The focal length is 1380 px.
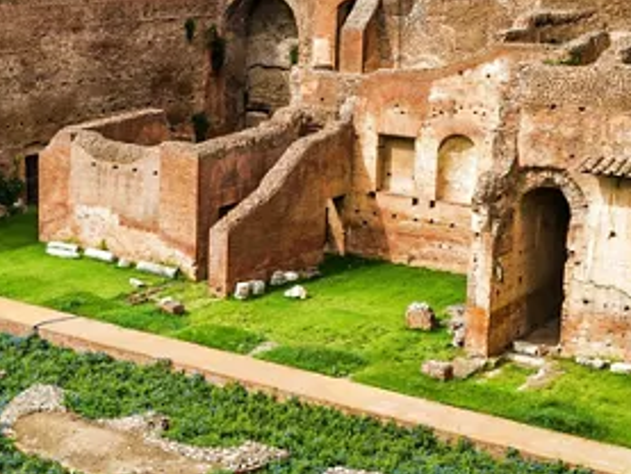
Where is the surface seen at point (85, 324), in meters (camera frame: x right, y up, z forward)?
(-3.23, -1.23, 19.24)

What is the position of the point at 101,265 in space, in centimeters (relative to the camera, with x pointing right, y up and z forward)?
(-359, -47, 2299)

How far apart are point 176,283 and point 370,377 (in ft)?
17.5

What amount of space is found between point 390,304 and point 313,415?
5.22 metres

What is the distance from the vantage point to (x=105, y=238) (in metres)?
23.5

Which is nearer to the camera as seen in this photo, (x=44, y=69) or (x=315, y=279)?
(x=315, y=279)

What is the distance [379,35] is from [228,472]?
1577cm

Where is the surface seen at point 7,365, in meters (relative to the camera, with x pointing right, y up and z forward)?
(-4.01, -1.68, 17.69)

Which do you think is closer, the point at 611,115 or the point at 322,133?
the point at 611,115

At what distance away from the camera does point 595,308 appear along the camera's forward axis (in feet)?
60.3

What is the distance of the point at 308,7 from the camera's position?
1218 inches

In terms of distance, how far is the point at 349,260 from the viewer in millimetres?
23808

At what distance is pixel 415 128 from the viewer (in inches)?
912

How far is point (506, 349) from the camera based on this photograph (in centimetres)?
1895

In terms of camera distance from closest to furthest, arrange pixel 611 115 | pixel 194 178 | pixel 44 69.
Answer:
pixel 611 115 < pixel 194 178 < pixel 44 69

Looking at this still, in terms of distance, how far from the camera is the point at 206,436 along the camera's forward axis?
1556 cm

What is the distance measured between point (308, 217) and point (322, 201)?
520 mm

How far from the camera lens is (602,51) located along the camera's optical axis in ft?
68.4

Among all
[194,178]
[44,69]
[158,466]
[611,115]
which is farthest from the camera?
[44,69]

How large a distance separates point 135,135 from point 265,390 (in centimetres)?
991

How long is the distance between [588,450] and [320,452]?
287cm

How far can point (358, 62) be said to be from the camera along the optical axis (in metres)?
28.3

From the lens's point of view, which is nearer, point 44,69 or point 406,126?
point 406,126
